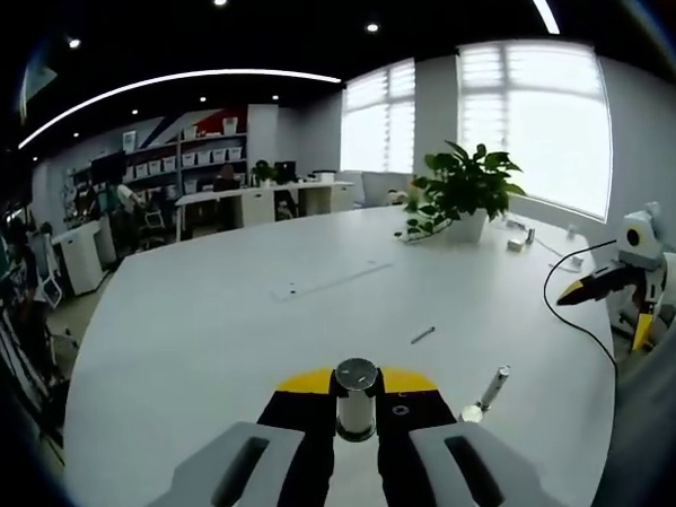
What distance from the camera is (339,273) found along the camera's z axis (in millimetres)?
527

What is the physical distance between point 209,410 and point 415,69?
353.3 centimetres

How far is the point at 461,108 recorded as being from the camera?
2056mm

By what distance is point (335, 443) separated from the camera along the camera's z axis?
175mm

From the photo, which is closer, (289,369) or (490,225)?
(289,369)

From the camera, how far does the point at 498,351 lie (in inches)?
10.61

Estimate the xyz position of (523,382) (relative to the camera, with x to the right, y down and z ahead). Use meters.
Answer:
(0.239, 0.166, 0.207)

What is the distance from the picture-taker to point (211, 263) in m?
0.584

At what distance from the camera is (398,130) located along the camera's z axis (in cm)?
295.1

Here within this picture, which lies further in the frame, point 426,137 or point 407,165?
point 407,165

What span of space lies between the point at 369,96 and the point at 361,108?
0.268 m

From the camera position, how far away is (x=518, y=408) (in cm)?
17.3

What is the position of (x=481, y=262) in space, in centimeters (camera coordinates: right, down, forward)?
(40.4, 2.2, 59.0)

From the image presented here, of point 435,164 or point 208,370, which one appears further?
point 435,164

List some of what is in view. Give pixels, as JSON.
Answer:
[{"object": "black cable", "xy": [545, 289]}]

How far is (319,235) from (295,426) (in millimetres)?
756

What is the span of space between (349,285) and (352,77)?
428.1cm

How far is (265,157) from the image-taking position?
4810 mm
